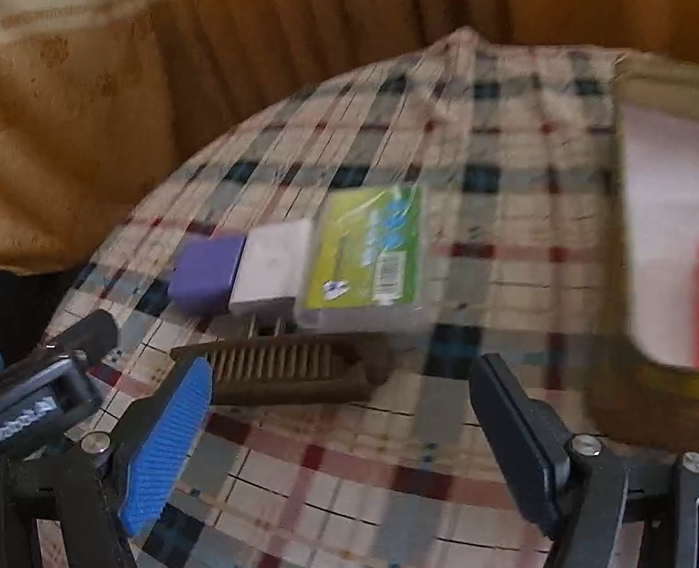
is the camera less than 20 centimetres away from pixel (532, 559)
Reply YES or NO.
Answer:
YES.
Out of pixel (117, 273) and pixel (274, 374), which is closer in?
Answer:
Pixel (274, 374).
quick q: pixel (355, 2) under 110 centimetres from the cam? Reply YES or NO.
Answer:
YES.
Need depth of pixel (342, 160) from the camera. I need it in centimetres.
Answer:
25.9 centimetres, roughly.
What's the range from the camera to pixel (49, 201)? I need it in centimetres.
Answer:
The camera is 79.5 centimetres from pixel (49, 201).
